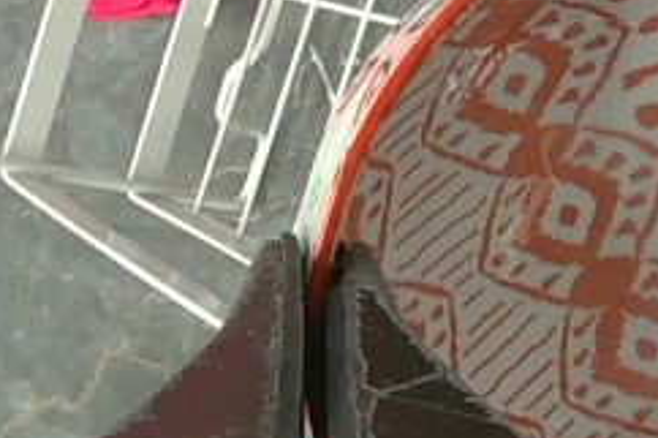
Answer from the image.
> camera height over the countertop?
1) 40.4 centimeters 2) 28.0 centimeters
2) 28.0 centimeters
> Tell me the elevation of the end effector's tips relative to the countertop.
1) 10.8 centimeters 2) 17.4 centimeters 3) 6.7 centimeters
2) 17.4 centimeters
